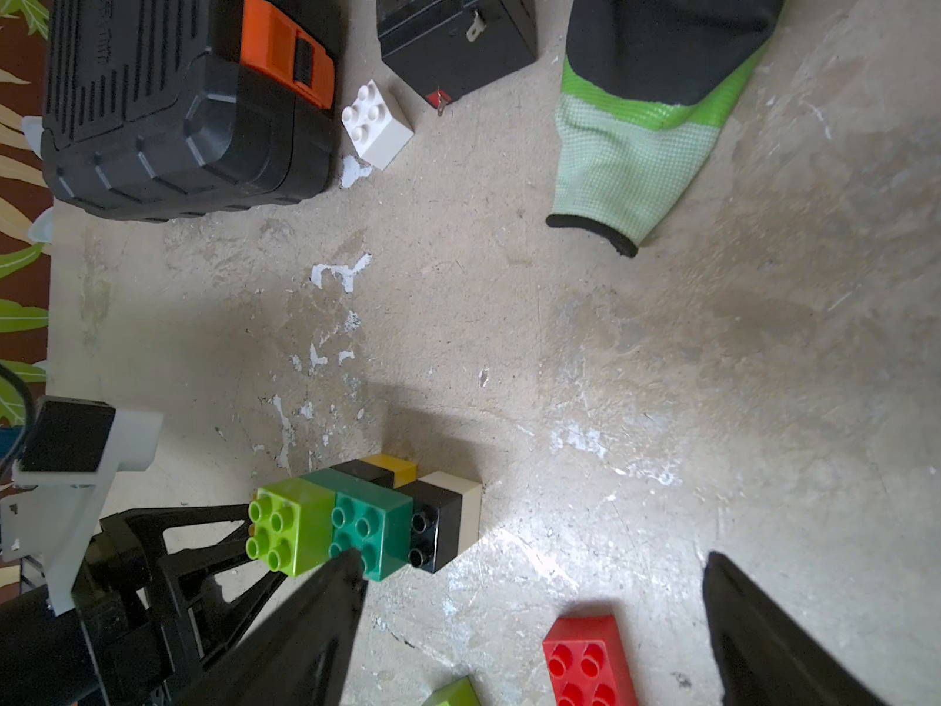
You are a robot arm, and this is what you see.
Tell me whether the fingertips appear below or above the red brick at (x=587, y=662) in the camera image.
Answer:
above
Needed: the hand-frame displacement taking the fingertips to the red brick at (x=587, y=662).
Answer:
2.8 cm to the right, then 10.8 cm down, then 3.9 cm forward
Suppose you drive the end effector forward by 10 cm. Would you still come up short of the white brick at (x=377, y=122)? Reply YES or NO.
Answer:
YES
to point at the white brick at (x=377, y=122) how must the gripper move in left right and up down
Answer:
9.0 cm to the left, then 9.6 cm up
